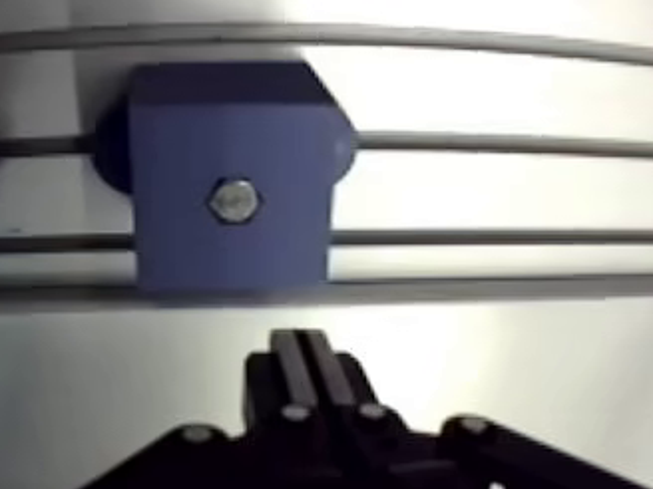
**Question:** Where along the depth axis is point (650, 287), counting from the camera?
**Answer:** 0.414 m

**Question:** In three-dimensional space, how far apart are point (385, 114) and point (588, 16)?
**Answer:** 0.114 m

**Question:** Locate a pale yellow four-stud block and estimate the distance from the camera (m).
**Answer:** Not in frame

